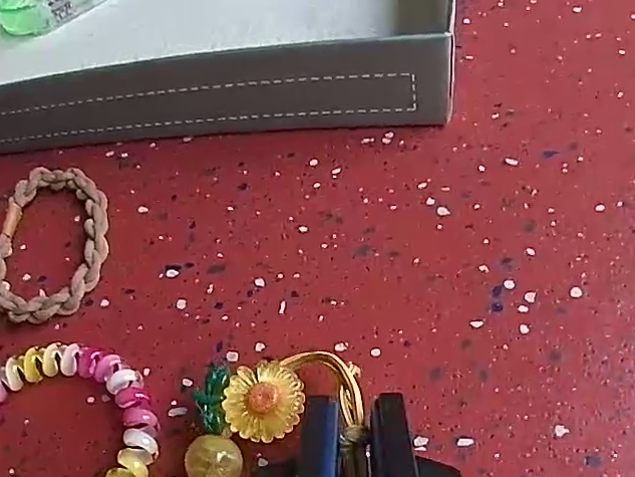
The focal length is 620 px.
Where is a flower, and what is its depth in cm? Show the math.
Position in the image: (261, 397)
Endpoints: (263, 362), (263, 442)
Apparent span = 442 - 362 = 80 px
Physical span ≈ 1.8 cm
Distance from the camera = focal length · physical span / apparent span = 620 · 1.8 / 80 = 13.9 cm
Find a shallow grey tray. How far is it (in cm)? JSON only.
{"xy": [189, 7], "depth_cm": 25.6}
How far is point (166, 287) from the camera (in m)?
0.174
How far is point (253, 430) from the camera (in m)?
0.135
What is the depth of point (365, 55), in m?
0.174
